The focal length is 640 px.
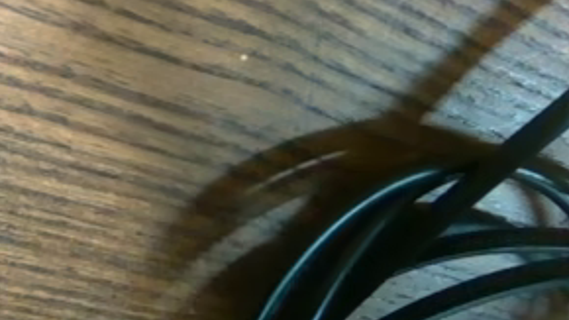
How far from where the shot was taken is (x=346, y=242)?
0.317 ft

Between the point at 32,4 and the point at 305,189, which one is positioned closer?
the point at 32,4

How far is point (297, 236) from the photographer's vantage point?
0.324ft

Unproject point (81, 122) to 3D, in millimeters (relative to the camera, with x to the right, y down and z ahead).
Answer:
(-26, -5, 81)

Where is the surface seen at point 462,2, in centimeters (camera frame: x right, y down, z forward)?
(2.5, -2.2, 9.7)

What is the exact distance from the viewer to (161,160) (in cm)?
8.7

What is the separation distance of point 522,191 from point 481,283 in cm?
1.8

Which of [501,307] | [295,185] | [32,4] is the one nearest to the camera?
[32,4]

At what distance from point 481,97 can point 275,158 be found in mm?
34

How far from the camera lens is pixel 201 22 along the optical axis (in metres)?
0.083

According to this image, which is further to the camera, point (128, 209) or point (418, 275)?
point (418, 275)

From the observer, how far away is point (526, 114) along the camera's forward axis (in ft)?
0.352

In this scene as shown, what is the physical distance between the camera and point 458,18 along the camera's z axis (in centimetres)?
9.7

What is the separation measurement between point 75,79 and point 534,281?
0.244 ft

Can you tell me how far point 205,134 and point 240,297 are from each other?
1.08 inches

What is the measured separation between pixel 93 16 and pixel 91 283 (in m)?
0.037

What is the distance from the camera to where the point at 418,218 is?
0.098 metres

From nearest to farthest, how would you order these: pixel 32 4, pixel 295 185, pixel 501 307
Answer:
1. pixel 32 4
2. pixel 295 185
3. pixel 501 307

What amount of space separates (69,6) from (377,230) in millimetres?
54

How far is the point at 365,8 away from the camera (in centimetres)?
9.1

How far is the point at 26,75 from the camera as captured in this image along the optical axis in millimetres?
77

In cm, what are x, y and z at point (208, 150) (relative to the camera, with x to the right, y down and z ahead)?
(-1.1, -0.1, 8.9)
